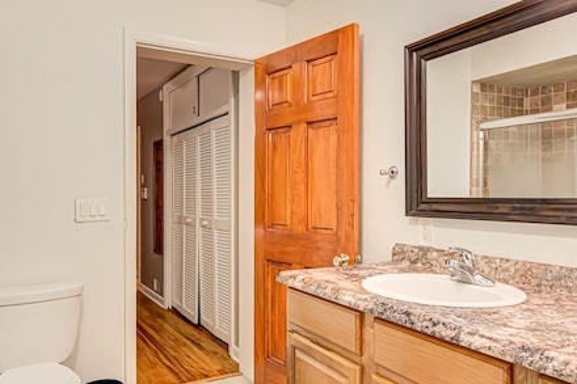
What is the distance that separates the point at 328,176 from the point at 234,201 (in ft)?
3.46

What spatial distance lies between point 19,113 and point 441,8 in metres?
1.94

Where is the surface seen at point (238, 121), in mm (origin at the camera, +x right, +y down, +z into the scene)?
(-348, -480, 3071)

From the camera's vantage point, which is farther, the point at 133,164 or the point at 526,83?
the point at 133,164

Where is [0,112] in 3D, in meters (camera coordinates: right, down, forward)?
(-1.35, -0.37, 2.03)

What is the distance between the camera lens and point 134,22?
7.78 feet

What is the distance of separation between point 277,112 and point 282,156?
254 mm

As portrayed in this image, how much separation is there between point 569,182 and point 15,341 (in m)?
2.21

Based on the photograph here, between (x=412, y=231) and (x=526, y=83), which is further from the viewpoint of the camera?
(x=412, y=231)

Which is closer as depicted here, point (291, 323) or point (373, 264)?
point (291, 323)

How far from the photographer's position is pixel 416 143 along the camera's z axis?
1.96 m

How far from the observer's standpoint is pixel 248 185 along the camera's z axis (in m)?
2.85

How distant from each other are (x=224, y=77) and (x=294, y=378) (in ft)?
7.40

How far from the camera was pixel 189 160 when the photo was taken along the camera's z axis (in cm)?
408

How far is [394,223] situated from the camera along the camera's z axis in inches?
82.9

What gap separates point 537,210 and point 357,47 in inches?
42.5

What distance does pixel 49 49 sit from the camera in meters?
2.14

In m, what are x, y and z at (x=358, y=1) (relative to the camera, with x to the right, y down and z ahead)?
(0.35, -0.95, 2.32)

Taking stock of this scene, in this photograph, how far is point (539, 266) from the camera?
1.55 metres

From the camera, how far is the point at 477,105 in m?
1.75

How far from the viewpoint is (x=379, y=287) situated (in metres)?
1.57
